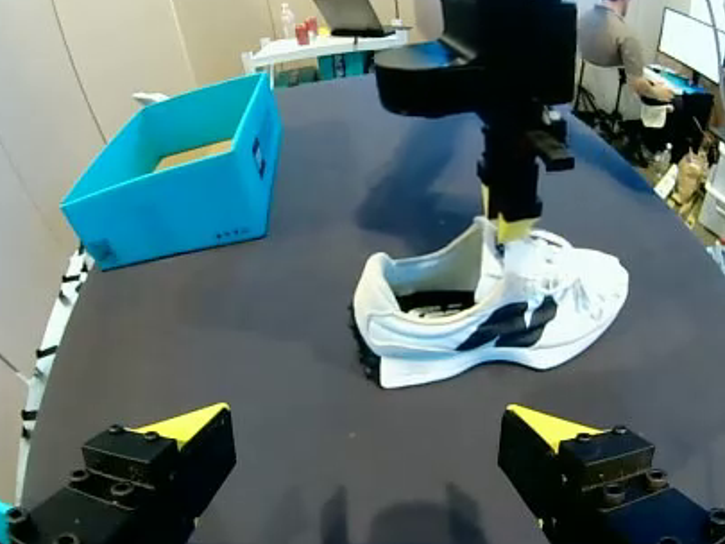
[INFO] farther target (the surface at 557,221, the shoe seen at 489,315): the surface at 557,221
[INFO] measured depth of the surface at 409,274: 340 millimetres
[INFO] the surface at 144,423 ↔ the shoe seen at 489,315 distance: 363 millimetres
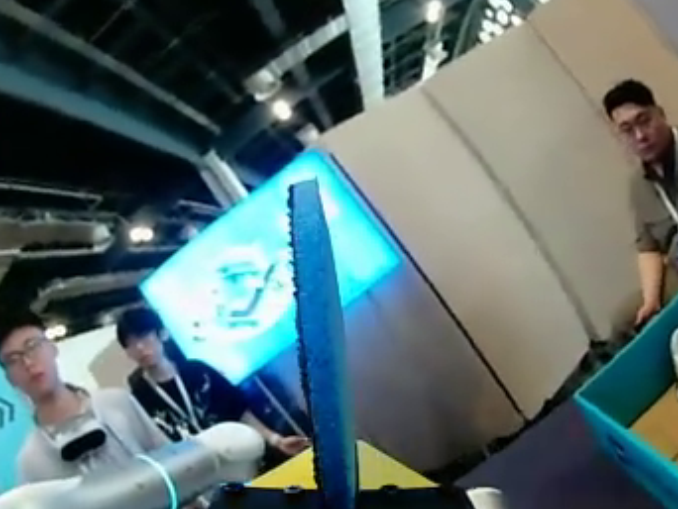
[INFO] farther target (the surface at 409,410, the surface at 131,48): the surface at 131,48
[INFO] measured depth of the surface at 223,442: 610 millimetres
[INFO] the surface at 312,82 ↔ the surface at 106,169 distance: 3441 millimetres
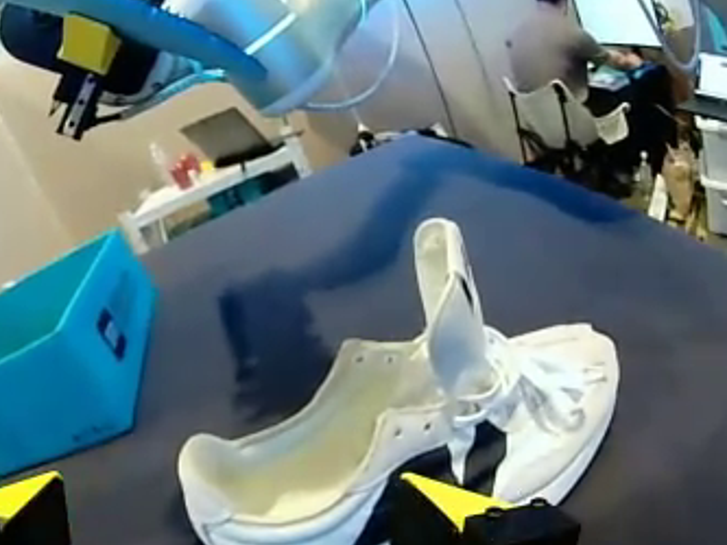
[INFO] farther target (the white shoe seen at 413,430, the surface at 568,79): the surface at 568,79
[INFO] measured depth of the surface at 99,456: 397 millimetres
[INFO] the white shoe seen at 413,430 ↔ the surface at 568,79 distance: 2034 millimetres
